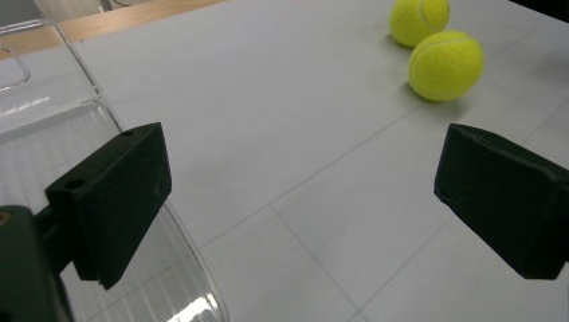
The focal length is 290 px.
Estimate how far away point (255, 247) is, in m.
0.195
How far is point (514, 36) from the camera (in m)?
0.408
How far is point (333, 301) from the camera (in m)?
0.179
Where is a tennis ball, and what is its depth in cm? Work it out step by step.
Pixel: (447, 57)
Edge pixels: (445, 31), (445, 99)
Size in the image = 99 − 31 = 68 px
Actual size ≈ 6.3 cm
Depth = focal length × actual size ÷ size in the image = 290 × 6.3 ÷ 68 = 26.9 cm
